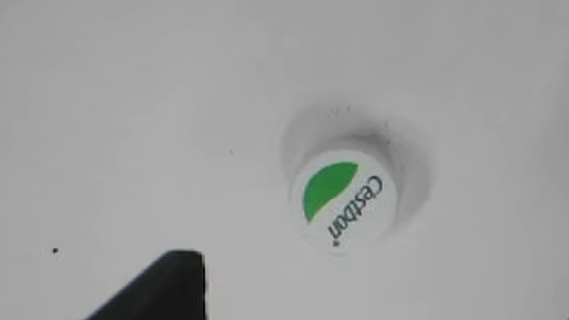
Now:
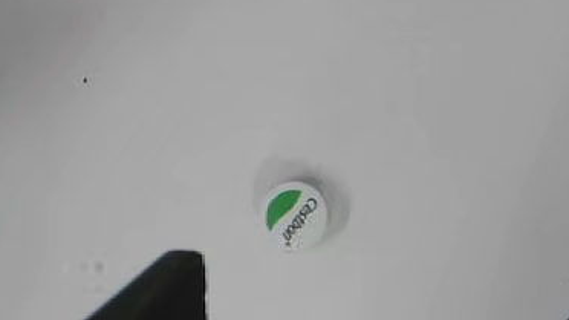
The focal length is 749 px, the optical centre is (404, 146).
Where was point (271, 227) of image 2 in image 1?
[311, 217]
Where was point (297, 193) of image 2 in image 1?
[353, 167]
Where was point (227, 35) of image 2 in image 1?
out of view
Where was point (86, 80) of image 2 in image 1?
out of view
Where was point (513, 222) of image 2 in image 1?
out of view
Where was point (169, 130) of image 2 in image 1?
[146, 54]
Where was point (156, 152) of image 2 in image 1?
[129, 88]
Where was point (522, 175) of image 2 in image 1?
out of view
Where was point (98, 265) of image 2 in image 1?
[51, 254]
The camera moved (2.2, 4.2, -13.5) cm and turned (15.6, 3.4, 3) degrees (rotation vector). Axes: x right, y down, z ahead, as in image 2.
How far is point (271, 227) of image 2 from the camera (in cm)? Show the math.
In image 1: (311, 217)
Lens distortion: small
Without the rotation = (311, 217) rotated by (-15.6, -3.4, -3) degrees = (267, 442)
Parallax in y = 442 − 227 = 215 px
Pixels from centre = 442 − 146 = 296 px
Depth = (focal length × move down − pixels from centre × move ahead) / parallax = (749 × 4.2 − 296 × (-13.5)) / 215 = (3145.8 − (-3996)) / 215 = 7141.8 / 215 = 33.2 cm
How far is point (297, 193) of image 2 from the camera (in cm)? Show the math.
In image 1: (353, 167)
Lens distortion: small
Without the rotation = (353, 167) rotated by (-15.6, -3.4, -3) degrees = (311, 383)
Parallax in y = 383 − 193 = 190 px
Pixels from centre = 383 − 146 = 237 px
Depth = (focal length × move down − pixels from centre × move ahead) / parallax = (749 × 4.2 − 237 × (-13.5)) / 190 = (3145.8 − (-3199.5)) / 190 = 6345.3 / 190 = 33.4 cm
